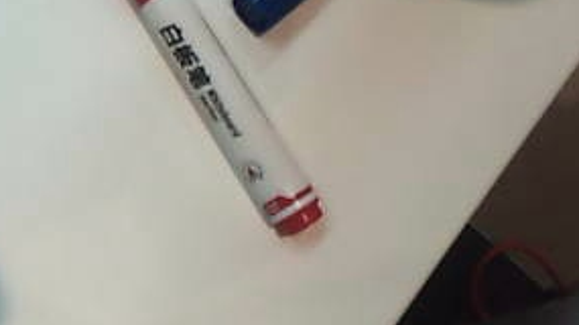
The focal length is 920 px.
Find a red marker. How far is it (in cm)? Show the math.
Pixel: (267, 171)
Edge pixels: (150, 38), (197, 9)
Size in pixels = √((197 − 150)² + (38 − 9)²) = 55 px
Actual size ≈ 1.6 cm
Depth = focal length × actual size / size in pixels = 920 × 1.6 / 55 = 26.8 cm
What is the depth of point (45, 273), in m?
0.253
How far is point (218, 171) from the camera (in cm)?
27.3
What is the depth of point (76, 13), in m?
0.275
